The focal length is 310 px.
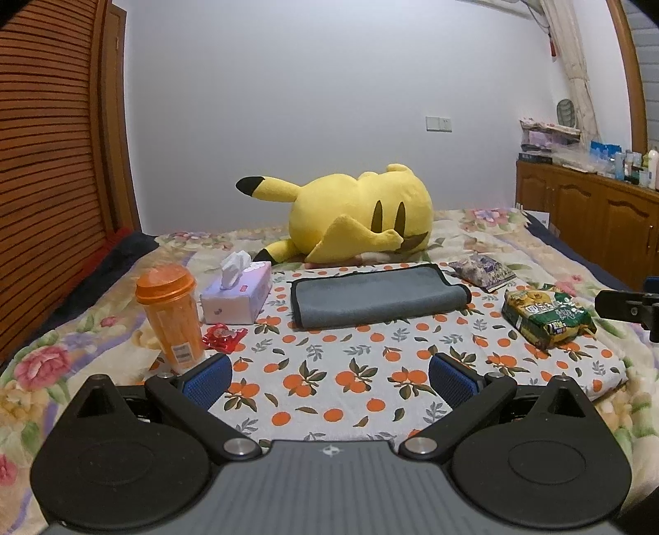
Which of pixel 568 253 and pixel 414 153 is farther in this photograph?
pixel 414 153

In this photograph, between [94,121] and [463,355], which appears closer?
[463,355]

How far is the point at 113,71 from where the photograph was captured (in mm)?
1183

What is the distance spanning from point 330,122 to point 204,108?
2.568 feet

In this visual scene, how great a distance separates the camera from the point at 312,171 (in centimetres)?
173.6

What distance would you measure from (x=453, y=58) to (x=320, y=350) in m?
2.004

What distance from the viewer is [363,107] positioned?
5.203 ft

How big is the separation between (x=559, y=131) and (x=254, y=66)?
1.909 metres

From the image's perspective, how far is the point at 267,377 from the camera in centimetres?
37.5

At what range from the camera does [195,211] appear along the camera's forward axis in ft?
5.851

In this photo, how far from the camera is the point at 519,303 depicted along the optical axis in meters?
0.429

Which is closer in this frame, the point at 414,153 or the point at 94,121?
the point at 94,121

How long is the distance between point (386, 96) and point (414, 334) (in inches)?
64.91

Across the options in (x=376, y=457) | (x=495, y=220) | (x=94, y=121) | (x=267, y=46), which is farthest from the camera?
(x=267, y=46)

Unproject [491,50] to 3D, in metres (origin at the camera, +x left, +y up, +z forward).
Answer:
(-1.073, 1.586, 1.392)

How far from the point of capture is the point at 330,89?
5.021 feet

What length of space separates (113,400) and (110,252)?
90.3cm

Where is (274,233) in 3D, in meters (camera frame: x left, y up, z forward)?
(0.203, 0.183, 1.066)

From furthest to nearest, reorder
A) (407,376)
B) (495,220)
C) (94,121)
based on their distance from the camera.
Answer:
(495,220)
(94,121)
(407,376)

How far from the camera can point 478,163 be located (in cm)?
173.5

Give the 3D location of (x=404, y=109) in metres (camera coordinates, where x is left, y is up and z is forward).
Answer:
(-0.433, 1.060, 1.594)

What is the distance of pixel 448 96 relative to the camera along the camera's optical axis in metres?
1.553

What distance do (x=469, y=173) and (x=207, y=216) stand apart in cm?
170.9
